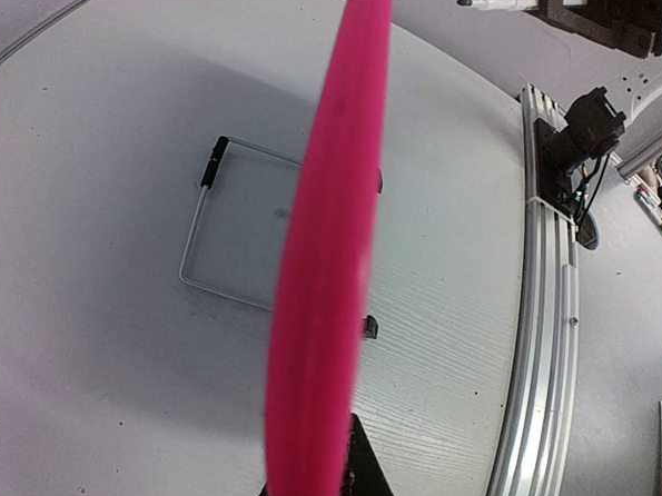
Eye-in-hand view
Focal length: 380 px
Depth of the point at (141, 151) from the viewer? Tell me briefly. The camera is 32.6cm from the point at (141, 151).
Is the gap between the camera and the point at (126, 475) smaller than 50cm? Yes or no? Yes
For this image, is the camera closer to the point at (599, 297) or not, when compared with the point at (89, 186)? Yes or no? No
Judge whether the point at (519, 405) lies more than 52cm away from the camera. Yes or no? No
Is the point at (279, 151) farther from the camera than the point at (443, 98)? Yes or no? No
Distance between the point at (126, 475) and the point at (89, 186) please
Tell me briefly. They're about 24.7cm apart.
